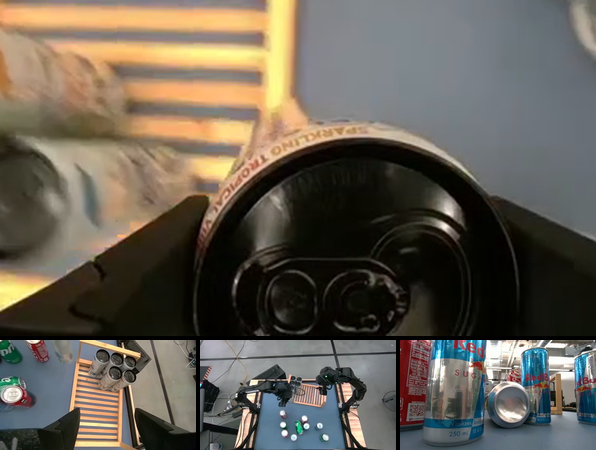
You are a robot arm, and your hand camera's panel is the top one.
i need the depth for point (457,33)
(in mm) approximately 356 mm
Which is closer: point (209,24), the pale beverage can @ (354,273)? the pale beverage can @ (354,273)
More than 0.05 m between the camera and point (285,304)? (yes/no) yes
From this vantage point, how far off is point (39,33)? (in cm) approximately 39.9 cm
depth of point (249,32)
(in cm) approximately 37.3 cm
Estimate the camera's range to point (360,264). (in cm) approximately 8.7 cm
